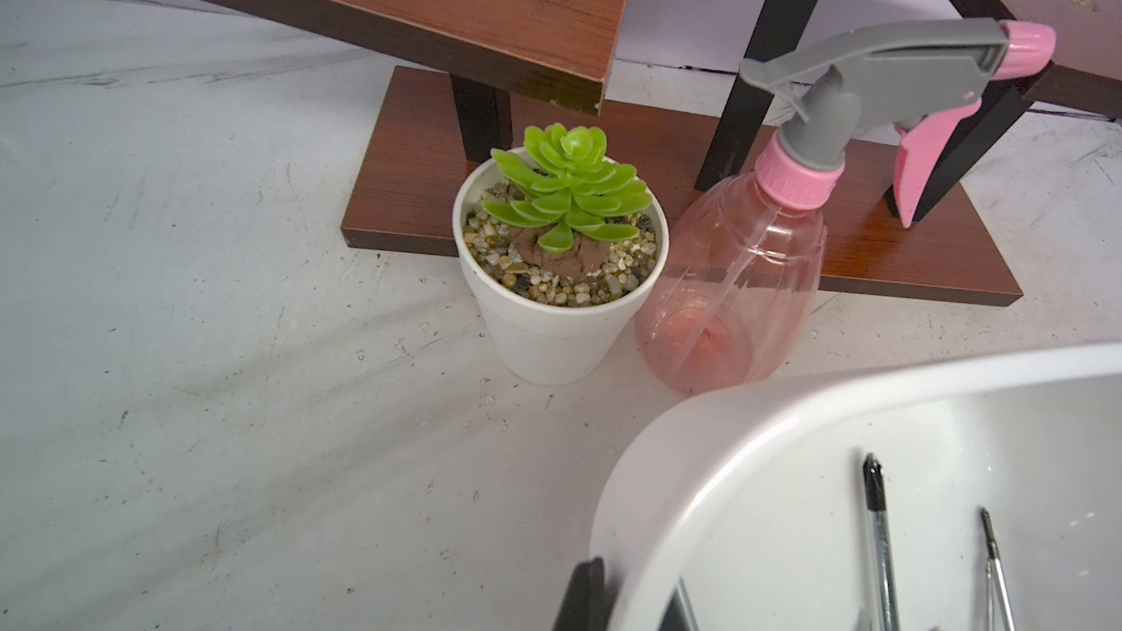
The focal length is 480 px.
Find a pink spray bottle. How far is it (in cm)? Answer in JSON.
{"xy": [721, 317], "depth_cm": 23.2}
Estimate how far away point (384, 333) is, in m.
0.258
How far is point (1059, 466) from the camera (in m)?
0.160
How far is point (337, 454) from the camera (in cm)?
22.3
